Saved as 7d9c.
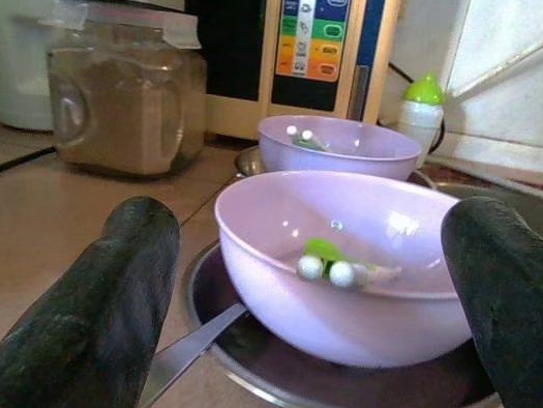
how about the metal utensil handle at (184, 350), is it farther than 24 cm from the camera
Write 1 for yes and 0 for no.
0
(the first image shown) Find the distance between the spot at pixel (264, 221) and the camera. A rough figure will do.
23 cm.
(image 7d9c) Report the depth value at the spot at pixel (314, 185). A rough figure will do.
26 cm.
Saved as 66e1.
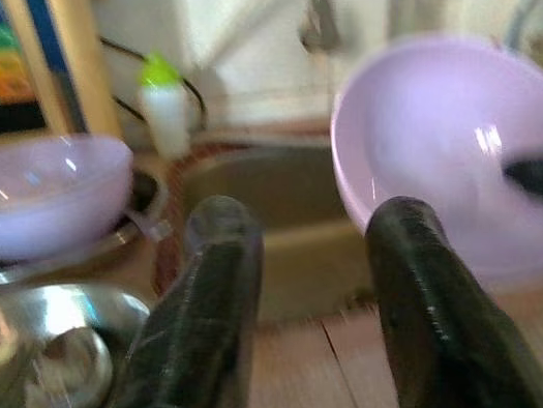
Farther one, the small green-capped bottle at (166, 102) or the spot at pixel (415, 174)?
The small green-capped bottle at (166, 102).
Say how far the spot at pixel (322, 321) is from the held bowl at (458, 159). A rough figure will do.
14 cm.
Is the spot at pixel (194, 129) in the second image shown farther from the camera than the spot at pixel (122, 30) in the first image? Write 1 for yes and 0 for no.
1
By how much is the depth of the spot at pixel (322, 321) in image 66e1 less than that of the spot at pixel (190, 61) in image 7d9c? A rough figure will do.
12 cm.
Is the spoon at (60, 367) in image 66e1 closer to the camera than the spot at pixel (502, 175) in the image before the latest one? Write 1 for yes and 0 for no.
1
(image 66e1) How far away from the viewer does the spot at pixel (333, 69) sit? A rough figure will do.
58 cm.
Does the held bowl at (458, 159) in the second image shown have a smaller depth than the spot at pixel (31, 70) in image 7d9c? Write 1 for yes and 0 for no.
1
